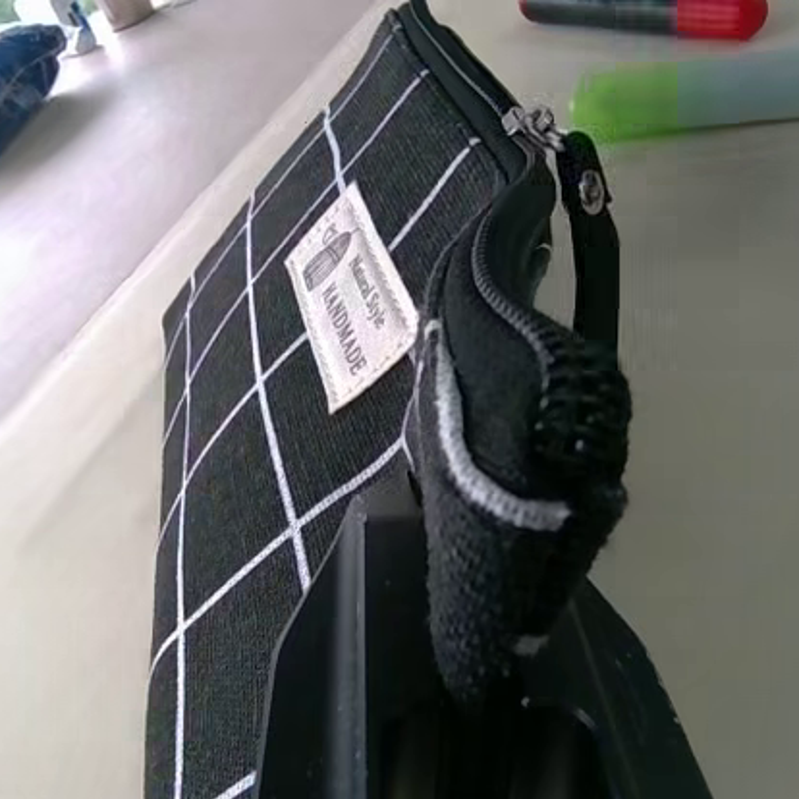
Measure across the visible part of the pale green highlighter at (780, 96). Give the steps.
True size ~ 2.0 cm
Edges: (775, 51), (783, 122)
Size in the image = sqrt((783 - 775)**2 + (122 - 51)**2) = 71 px
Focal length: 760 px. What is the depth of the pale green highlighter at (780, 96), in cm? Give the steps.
Depth = focal length * true size / size in the image = 760 * 2.0 / 71 = 21.4 cm
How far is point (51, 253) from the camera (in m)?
0.338
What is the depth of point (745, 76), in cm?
22.7
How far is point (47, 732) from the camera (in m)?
0.161
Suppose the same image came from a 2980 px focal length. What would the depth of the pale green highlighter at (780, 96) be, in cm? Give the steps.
Depth = focal length * true size / size in the image = 2980 * 2.0 / 71 = 83.9 cm
